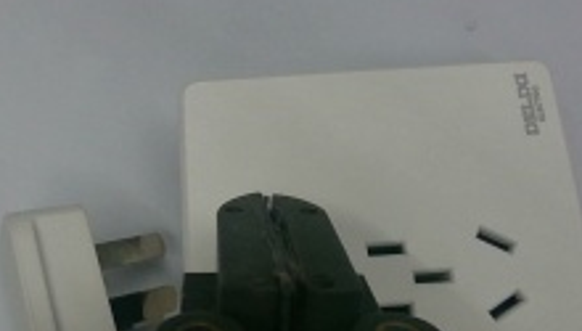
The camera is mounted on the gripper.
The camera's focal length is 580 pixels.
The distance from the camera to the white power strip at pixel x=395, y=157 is 13.2 cm.
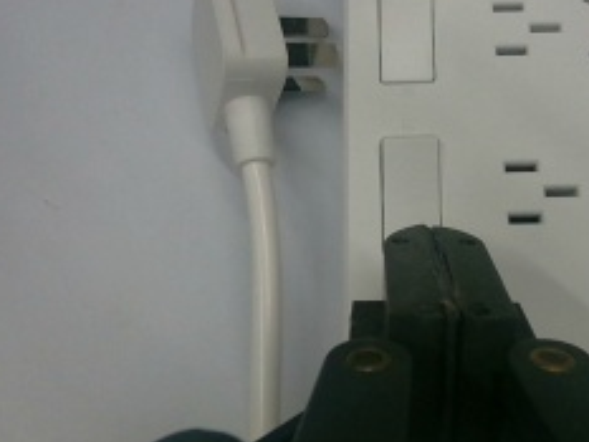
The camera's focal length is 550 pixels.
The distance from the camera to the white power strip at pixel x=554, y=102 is 12.8 cm.
